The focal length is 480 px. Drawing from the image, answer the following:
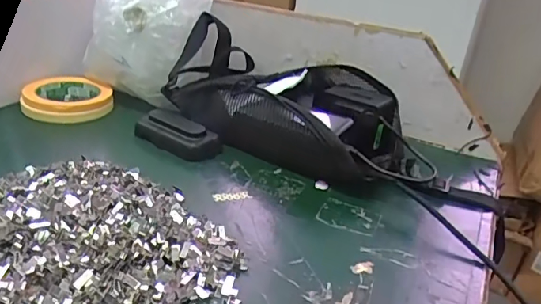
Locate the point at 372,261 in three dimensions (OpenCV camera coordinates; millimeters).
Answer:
(84, 91, 397)

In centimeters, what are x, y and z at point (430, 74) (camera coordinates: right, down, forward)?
(19.7, -9.5, 59.2)

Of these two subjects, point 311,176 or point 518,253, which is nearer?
point 311,176

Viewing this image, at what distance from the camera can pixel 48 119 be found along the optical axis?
0.599 m

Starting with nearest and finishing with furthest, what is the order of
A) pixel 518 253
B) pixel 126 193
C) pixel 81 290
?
1. pixel 81 290
2. pixel 126 193
3. pixel 518 253

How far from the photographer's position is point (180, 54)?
0.630 metres

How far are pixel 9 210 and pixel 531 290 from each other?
1502 mm

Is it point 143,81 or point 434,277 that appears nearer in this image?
point 434,277

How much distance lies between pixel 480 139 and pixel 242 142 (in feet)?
0.959

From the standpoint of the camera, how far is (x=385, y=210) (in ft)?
1.554

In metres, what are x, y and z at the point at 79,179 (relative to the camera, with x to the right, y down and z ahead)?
(-0.173, 0.025, 0.435)

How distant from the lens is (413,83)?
0.616m

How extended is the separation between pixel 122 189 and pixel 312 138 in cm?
19.1

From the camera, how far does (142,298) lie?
0.329 m

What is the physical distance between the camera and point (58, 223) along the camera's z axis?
36.4 centimetres

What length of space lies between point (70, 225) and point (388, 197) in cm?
29.3

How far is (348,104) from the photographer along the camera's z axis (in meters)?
0.537

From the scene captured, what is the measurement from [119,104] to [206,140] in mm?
194

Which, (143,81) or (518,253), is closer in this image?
(143,81)

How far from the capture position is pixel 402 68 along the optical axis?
0.613 metres

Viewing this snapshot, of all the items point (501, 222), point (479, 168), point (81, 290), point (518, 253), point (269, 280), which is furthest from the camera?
point (518, 253)

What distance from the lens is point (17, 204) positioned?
15.36 inches

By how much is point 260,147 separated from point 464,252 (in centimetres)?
23.4
